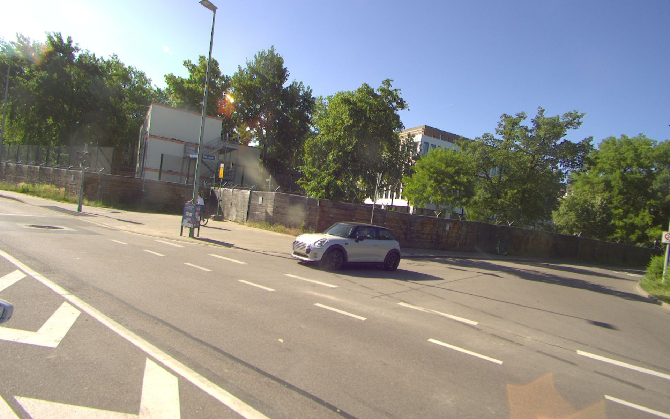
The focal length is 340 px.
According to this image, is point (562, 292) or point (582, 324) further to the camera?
point (562, 292)

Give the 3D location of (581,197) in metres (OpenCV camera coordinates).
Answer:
(31.01, -2.67, 43.57)

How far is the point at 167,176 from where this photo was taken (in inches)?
1224

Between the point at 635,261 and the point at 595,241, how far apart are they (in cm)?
1050

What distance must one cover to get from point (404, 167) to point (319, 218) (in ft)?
122

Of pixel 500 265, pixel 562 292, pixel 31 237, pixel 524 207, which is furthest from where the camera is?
pixel 524 207

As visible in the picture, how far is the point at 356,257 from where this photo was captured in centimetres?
1052

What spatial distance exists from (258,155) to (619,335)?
45679mm

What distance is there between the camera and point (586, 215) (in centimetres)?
3888

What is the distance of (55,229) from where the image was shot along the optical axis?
11.0 meters

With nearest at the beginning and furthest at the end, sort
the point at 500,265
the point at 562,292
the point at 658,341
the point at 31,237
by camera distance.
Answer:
the point at 658,341 < the point at 31,237 < the point at 562,292 < the point at 500,265

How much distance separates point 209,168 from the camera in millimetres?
31737

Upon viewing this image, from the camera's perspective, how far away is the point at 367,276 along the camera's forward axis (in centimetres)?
978

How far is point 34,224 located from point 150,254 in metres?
5.98

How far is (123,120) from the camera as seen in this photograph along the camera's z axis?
4153 centimetres

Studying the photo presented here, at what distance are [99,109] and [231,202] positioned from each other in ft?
79.8

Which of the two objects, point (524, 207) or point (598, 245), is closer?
point (524, 207)

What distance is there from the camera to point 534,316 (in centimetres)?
732

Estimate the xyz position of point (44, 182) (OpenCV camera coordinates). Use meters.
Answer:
(-22.29, -2.66, 26.33)

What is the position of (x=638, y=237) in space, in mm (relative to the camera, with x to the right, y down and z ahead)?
(44395, 2590, 50577)

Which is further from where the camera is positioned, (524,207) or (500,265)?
(524,207)

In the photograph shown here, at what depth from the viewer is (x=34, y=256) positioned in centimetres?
668

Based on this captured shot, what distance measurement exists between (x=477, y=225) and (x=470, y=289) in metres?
18.2
